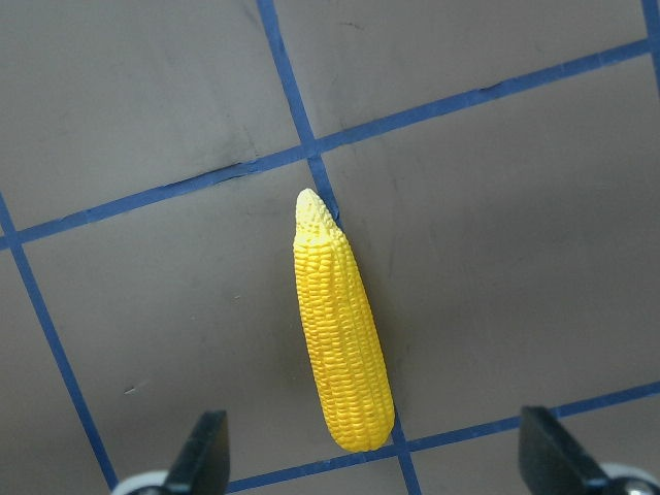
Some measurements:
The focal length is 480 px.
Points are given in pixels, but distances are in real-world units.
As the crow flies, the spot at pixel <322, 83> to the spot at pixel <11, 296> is 29 centimetres.
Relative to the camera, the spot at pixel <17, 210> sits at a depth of 36 centimetres.
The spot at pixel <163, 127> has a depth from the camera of 34 centimetres.
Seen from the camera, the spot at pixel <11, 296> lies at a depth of 37 centimetres.
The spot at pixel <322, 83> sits 33 centimetres from the camera.
